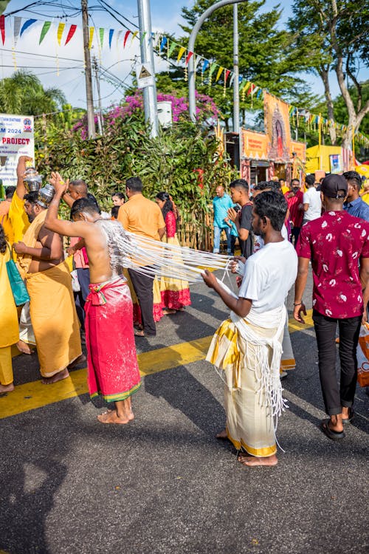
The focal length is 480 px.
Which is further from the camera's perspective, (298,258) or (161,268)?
(161,268)

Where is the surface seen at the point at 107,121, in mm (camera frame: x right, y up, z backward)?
(-1696, 3417, -10539)

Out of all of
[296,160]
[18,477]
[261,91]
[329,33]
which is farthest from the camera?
[329,33]

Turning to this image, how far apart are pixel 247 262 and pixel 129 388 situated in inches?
56.8

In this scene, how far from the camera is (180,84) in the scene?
85.5 ft

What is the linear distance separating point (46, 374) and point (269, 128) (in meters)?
15.0

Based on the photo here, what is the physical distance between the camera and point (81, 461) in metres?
3.12

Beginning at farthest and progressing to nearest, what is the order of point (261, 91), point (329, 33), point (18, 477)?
point (329, 33), point (261, 91), point (18, 477)

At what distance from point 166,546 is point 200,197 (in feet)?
27.4

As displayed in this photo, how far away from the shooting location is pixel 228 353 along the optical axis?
2973 millimetres

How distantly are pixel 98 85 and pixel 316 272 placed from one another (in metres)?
28.4

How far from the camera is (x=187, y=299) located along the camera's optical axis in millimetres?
6758

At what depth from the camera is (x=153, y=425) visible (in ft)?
11.7

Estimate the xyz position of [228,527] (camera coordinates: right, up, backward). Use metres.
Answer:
(0.22, -1.28, -2.45)

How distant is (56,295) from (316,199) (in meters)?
6.55

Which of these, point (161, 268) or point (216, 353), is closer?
point (216, 353)

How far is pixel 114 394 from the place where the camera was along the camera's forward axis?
349 cm

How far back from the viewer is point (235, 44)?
15688 millimetres

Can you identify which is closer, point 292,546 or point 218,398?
point 292,546

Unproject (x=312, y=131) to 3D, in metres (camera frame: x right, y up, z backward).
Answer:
(10.21, 11.63, -38.22)

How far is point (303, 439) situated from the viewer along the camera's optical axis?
330 centimetres

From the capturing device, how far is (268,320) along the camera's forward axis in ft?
9.48

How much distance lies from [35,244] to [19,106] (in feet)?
73.2
